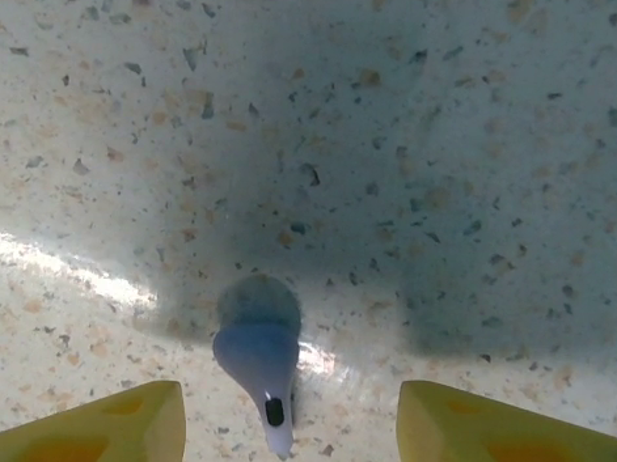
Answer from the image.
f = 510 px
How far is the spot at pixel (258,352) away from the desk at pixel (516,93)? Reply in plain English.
Around 64 millimeters, point to point.

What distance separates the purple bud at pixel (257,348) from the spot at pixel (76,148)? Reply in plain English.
My estimate is 50 millimeters.

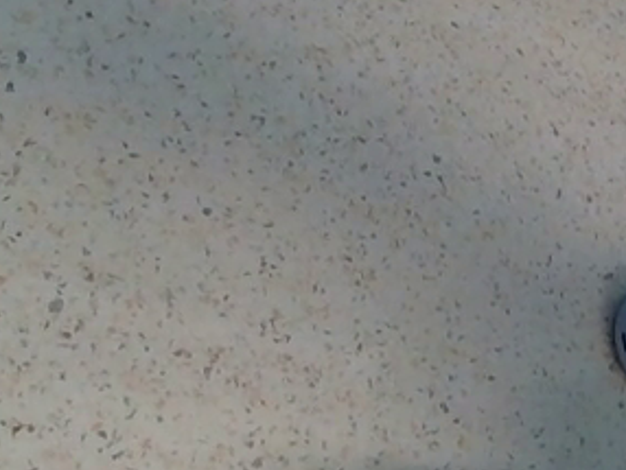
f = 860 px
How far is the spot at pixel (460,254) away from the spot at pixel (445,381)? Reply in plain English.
Around 55 millimeters, point to point.

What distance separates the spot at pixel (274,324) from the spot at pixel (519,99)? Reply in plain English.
My estimate is 173 millimeters.

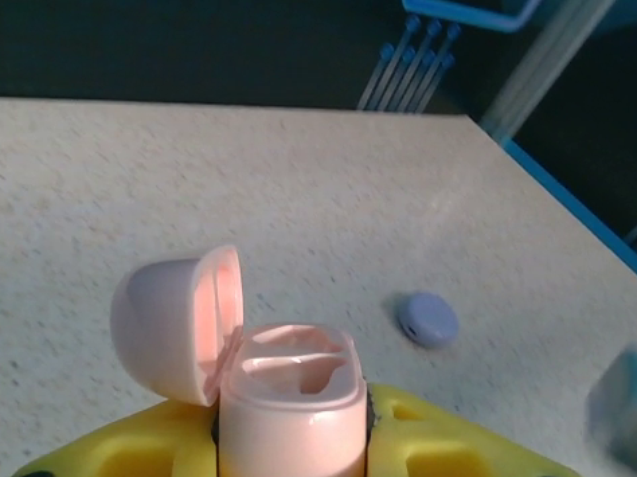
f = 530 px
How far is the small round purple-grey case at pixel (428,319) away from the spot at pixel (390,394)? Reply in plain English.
Around 343 millimeters, point to point.

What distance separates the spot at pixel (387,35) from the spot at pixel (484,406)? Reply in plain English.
My estimate is 425 millimeters.

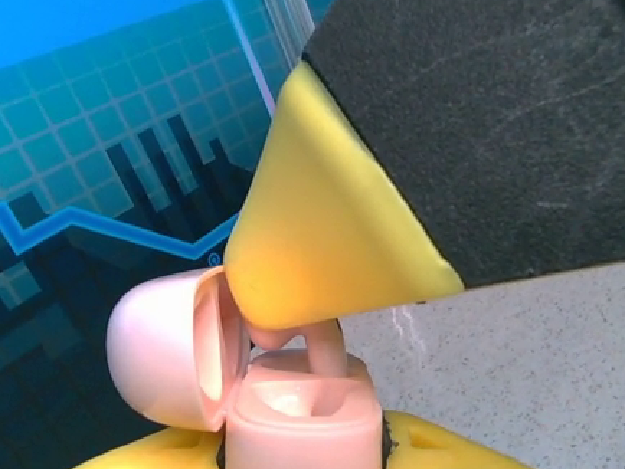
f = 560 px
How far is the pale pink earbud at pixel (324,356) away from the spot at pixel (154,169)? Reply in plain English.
Around 573 millimeters, point to point.

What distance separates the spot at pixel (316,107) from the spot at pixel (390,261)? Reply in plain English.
My estimate is 20 millimeters.

